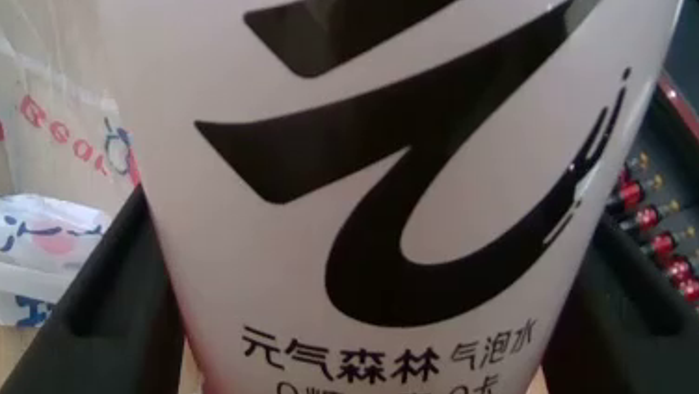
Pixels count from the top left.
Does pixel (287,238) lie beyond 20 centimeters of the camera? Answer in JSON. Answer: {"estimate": false}
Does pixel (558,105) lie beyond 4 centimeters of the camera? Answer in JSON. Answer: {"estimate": true}
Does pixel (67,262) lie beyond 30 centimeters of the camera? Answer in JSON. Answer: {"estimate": false}
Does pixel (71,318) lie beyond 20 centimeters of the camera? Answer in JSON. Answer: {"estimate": false}
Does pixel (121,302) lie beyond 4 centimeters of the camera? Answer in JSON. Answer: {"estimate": true}
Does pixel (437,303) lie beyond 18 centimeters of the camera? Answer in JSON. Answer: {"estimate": false}
